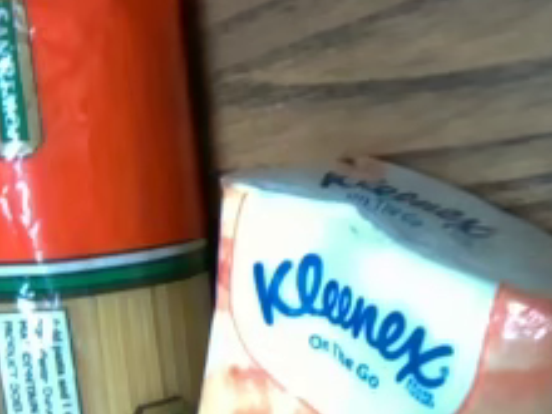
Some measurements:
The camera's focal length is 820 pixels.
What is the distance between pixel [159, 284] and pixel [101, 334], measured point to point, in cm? 1.1 centimetres.
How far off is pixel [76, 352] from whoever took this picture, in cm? 13.1 centimetres.
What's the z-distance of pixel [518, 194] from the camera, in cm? 10.9 centimetres.
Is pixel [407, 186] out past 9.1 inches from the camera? No.
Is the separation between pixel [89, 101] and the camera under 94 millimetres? No.
